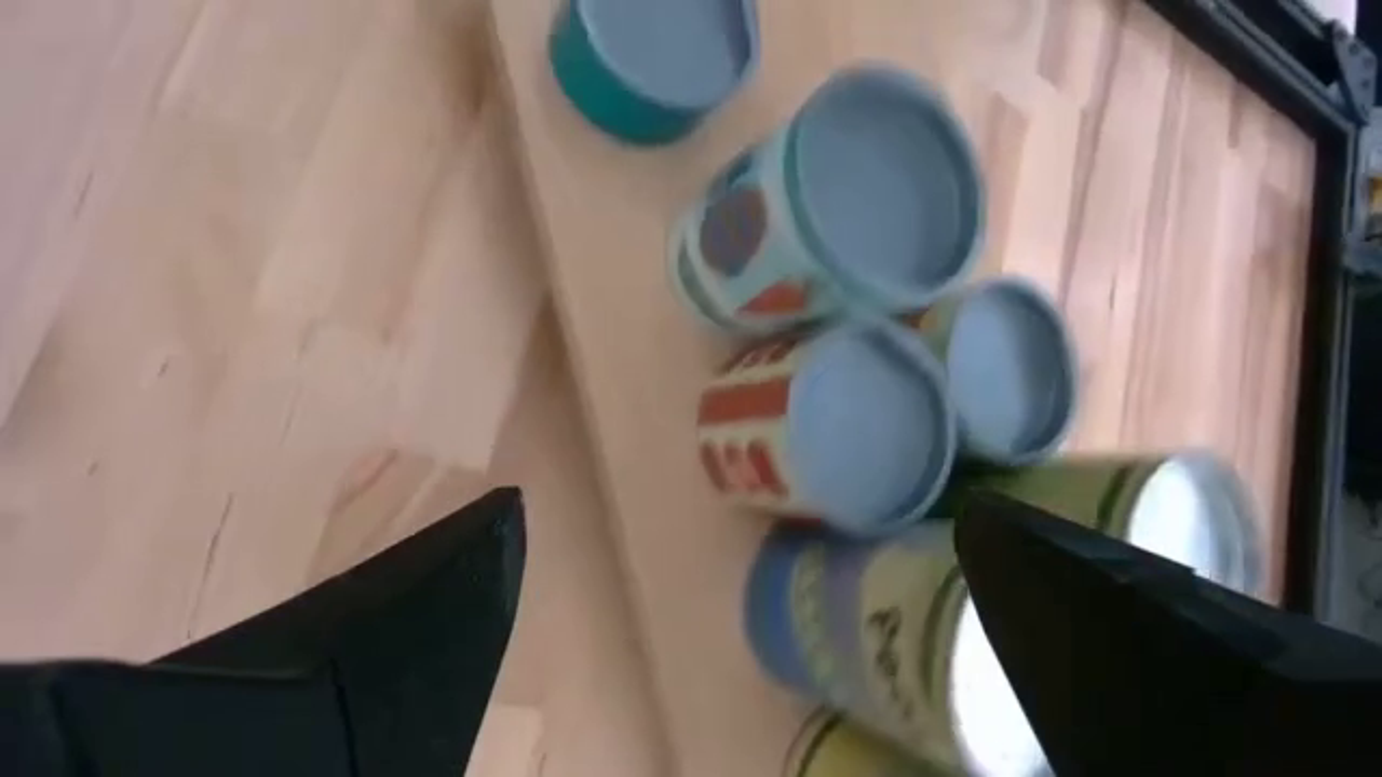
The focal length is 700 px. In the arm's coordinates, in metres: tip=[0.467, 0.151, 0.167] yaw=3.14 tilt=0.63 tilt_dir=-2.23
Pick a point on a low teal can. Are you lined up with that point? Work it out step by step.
Low teal can: pixel (646, 55)
Spot straight below the gripper: (529, 493)
Offset right in the picture ≈ 0.017 m
Offset up in the picture ≈ 0.140 m
Picture right, in the arm's axes = (cos(yaw), sin(yaw)) = (cos(3.14), sin(3.14)) = (-1.000, 0.002)
Picture up, in the arm's axes = (-sin(yaw), cos(yaw)) = (-0.002, -1.000)
Move = offset right × picture right + offset up × picture up = 0.017 × (-1.000, 0.002) + 0.140 × (-0.002, -1.000) = (-0.017, -0.140) m
Goal = tip + move = (0.467, 0.151) + (-0.017, -0.140) = (0.450, 0.011) m
Length of the move = √((-0.017)² + (-0.140)²) = 0.141 m
Lined up (within 0.02 m)? 0.141 ≥ 0.02, so no
